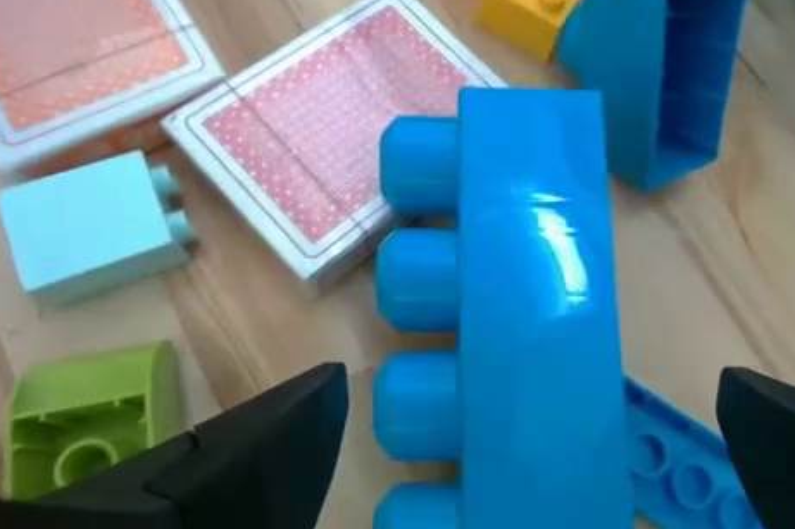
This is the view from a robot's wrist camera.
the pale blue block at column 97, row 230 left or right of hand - Left
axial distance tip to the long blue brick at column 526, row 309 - 0.028 m
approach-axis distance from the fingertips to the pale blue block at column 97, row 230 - 0.055 m
